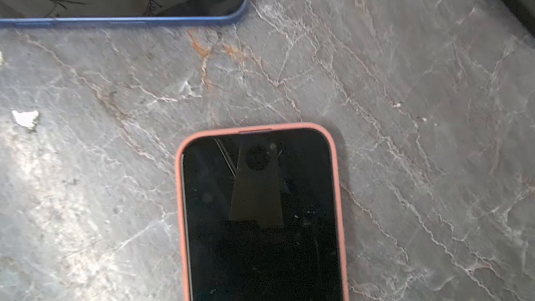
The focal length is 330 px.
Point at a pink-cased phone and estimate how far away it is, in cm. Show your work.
Pixel: (265, 280)
Edges: (183, 296), (347, 284)
Size in the image = √((347 - 183)² + (296 - 284)²) = 164 px
Physical size ≈ 7.6 cm
Depth = focal length · physical size / size in the image = 330 · 7.6 / 164 = 15.3 cm
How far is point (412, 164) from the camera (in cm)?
17.1
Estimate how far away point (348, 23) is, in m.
0.170
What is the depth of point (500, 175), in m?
0.175
